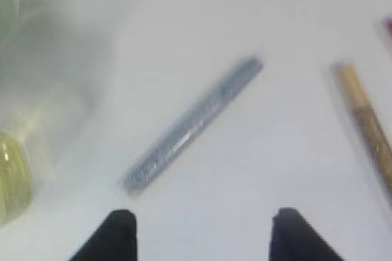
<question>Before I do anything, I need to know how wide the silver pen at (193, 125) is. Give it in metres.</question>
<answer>0.018</answer>
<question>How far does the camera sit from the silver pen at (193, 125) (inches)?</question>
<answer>14.0</answer>
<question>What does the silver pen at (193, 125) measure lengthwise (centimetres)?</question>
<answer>12.9</answer>
